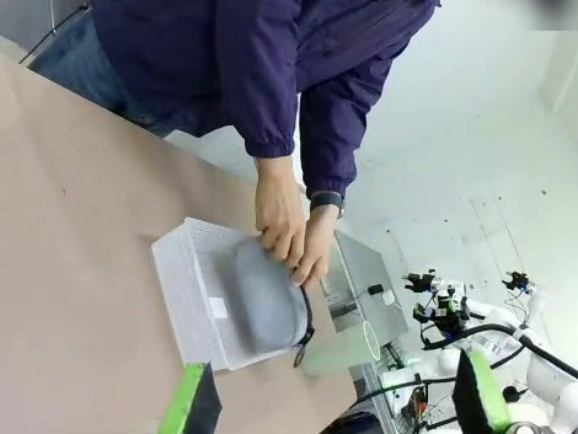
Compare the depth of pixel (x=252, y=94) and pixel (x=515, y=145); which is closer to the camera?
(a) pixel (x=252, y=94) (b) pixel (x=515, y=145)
a
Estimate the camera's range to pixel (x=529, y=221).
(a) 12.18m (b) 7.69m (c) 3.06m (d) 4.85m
c
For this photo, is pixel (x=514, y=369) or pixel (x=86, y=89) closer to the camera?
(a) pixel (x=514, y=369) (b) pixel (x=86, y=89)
b
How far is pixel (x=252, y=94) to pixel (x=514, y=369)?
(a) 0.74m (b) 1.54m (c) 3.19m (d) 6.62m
c
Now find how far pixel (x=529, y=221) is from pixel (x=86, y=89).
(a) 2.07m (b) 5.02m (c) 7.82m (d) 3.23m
d
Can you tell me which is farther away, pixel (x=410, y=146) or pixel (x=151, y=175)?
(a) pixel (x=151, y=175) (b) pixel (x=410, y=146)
b
